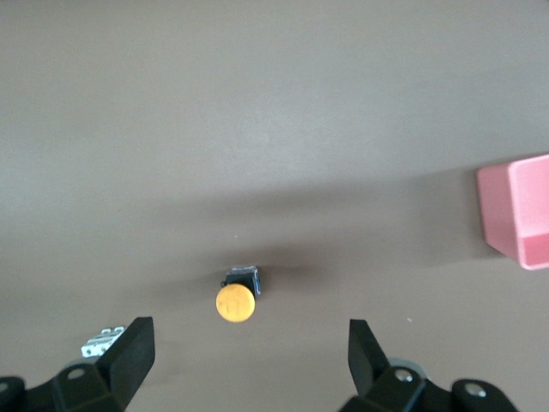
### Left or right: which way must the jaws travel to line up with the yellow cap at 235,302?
left

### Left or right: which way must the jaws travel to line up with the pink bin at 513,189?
right

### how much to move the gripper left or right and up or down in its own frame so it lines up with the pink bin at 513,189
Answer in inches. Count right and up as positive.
(9.6, 2.3)

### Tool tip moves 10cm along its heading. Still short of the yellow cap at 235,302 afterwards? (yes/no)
Yes

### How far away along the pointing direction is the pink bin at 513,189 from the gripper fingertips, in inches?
6.4

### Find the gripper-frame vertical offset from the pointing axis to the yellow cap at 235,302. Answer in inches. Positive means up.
-2.1

